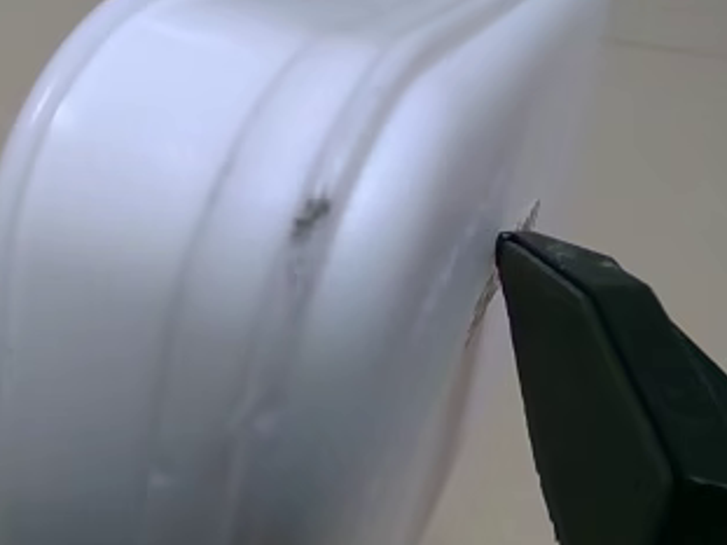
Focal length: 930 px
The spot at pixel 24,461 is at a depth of 8 cm.
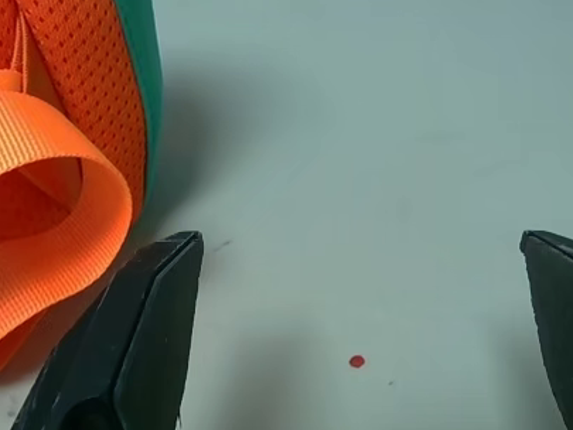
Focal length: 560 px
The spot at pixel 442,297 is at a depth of 18 cm.
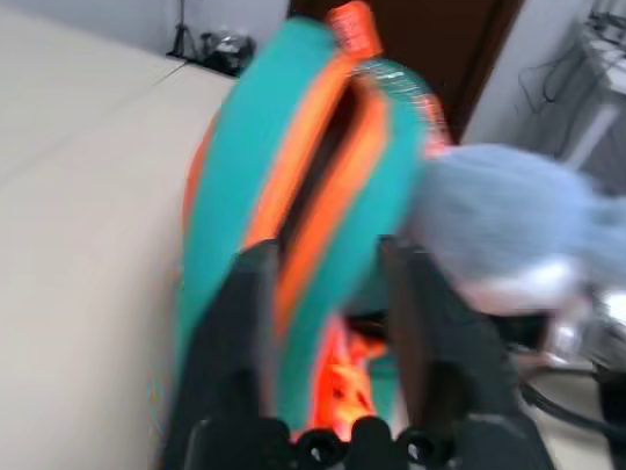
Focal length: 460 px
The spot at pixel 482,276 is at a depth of 19 cm.
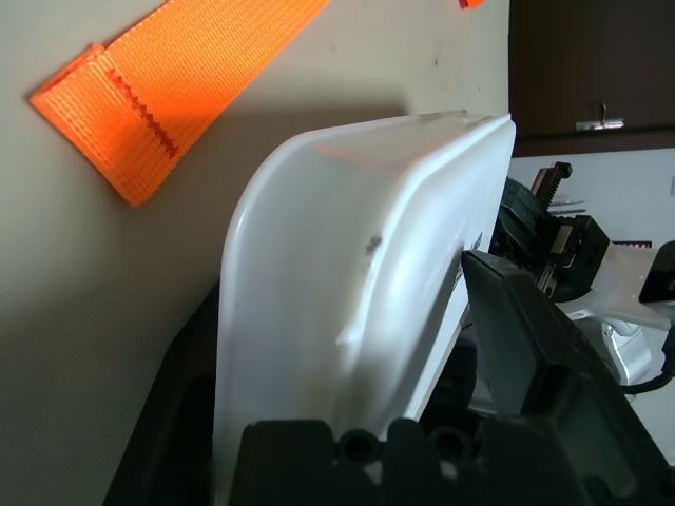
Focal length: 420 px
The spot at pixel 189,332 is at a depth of 9 cm.
